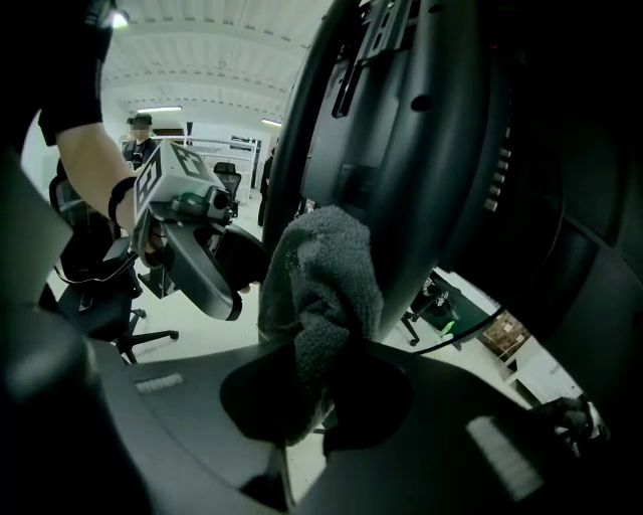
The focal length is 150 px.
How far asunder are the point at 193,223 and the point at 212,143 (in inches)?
206.97

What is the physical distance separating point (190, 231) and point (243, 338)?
3.714ft

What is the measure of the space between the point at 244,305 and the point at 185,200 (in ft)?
4.302

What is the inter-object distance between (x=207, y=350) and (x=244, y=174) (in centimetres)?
470.0

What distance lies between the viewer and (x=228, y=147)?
336.8cm

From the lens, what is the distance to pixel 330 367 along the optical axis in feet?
0.263

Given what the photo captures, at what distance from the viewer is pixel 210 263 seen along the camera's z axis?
9.7 cm

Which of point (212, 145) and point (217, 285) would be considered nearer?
point (217, 285)

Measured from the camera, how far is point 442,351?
1.154 m

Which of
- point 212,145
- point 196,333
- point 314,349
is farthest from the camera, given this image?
point 212,145

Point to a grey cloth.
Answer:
(326,292)

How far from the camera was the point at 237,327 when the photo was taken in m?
1.006

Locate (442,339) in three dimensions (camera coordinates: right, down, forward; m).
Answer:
(1.340, 0.918, 1.301)

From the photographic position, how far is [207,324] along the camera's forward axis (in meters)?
0.929

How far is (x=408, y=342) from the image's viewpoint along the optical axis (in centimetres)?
123.1

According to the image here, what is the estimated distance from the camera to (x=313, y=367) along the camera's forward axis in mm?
78

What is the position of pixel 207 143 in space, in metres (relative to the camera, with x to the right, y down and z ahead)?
(-3.208, -3.185, 3.043)

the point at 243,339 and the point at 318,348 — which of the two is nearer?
the point at 318,348
